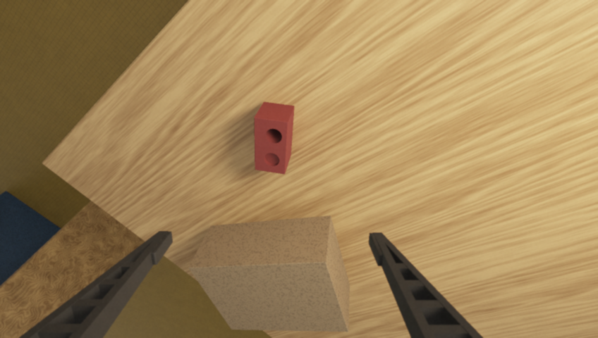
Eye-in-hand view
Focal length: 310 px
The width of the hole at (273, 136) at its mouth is 19 millimetres.
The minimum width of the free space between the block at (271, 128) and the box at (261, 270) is 113 millimetres.
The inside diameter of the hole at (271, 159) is 19 millimetres.
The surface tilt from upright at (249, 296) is 90°.
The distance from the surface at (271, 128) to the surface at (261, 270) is 203 millimetres.
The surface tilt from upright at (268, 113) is 0°.
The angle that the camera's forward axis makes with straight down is 37°.
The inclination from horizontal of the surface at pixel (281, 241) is 90°.
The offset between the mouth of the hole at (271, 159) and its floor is 5 millimetres.
